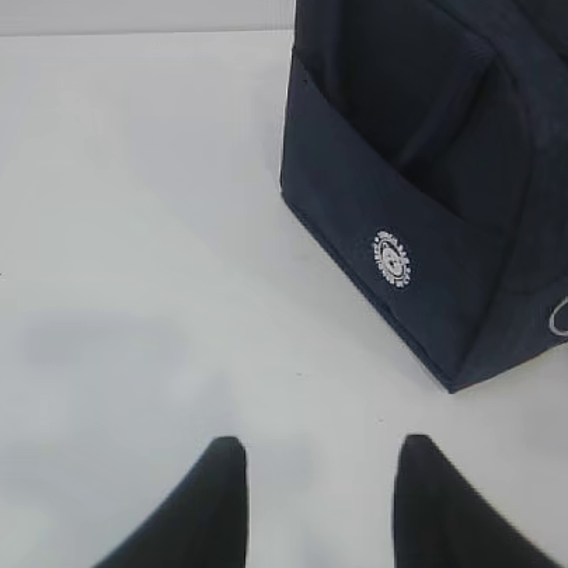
> Moving the round white logo away from the photo's centre by pushing: which side is the pusher on, left or right?
(1) right
(2) left
2
> To measure how far the round white logo is from the gripper, holding the tape's zero end at the round white logo, which way would the tape run as seen from the camera, right or left?
(1) right
(2) left
2
> Is the claim 'the bag at [476, 174] is not on the right side of the photo' correct?
(1) yes
(2) no
2
